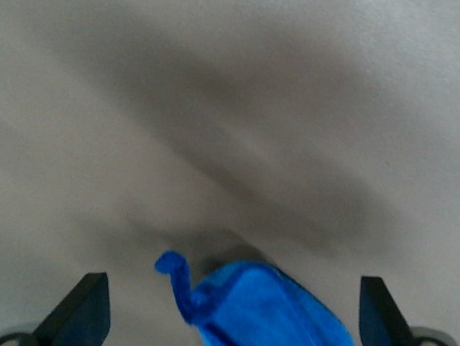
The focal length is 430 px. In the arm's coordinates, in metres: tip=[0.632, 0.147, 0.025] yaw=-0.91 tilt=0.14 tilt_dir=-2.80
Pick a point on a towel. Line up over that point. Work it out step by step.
Towel: at (270, 326)
Going straight down, the gripper lands at: (244, 245)
Gap right in the picture ≈ 0.012 m
Gap up in the picture ≈ -0.037 m
Picture right, in the arm's axes = (cos(yaw), sin(yaw)) = (cos(-0.91), sin(-0.91)) = (0.614, -0.790)
Picture up, in the arm's axes = (-sin(yaw), cos(yaw)) = (0.790, 0.614)
Move = gap right * picture right + gap up * picture up = 0.012 * (0.614, -0.790) + (-0.037) * (0.790, 0.614) = (-0.022, -0.032) m
Goal = tip + move = (0.632, 0.147) + (-0.022, -0.032) = (0.610, 0.115) m
Length of the move = sqrt((-0.022)^2 + (-0.032)^2) = 0.039 m
Already lined up (within 0.02 m)? 0.039 >= 0.02, so no
